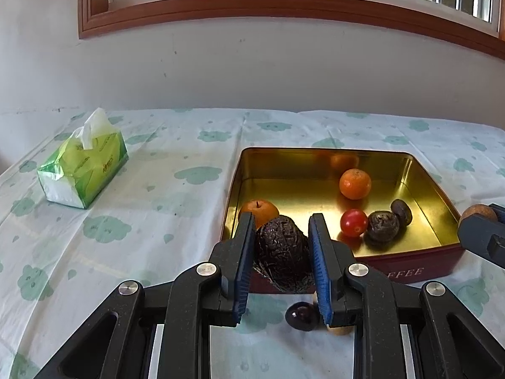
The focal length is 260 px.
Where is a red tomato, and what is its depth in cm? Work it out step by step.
Location: (353, 221)
Edge pixels: (354, 208), (354, 237)
Size in the image = 237 - 208 = 29 px
Real size ~ 3.0 cm
Depth = focal length * real size / size in the image = 260 * 3.0 / 29 = 26.9 cm
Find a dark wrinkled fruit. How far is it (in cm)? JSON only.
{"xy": [280, 246], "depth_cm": 10.4}
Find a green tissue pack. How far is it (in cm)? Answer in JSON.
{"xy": [85, 162], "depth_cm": 27.8}
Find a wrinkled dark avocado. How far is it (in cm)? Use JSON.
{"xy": [384, 223], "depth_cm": 25.1}
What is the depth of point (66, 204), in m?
0.263
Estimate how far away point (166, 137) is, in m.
0.455
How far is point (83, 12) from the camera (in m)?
0.556
